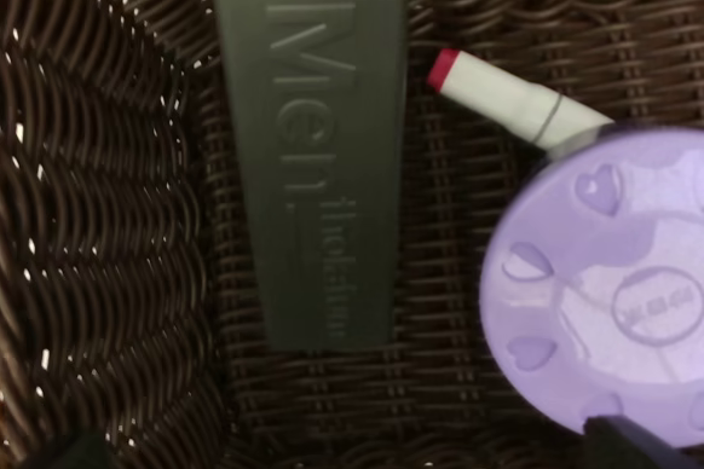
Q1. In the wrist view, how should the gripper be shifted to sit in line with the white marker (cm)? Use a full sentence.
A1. To face the white marker head-on, the hand should translate 6.0 cm right and 3.2 cm up.

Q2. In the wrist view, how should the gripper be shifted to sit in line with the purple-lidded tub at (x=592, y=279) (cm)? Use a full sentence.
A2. To face the purple-lidded tub head-on, the hand should translate 5.8 cm right and 0.7 cm up.

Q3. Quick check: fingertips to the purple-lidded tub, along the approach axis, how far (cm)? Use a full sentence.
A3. In the pointing direction, the distance still to close between the jaws and the purple-lidded tub is 5.0 cm.

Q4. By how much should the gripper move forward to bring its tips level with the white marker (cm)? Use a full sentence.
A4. The fingertips would draw level with the white marker after a forward move of 11.4 cm.

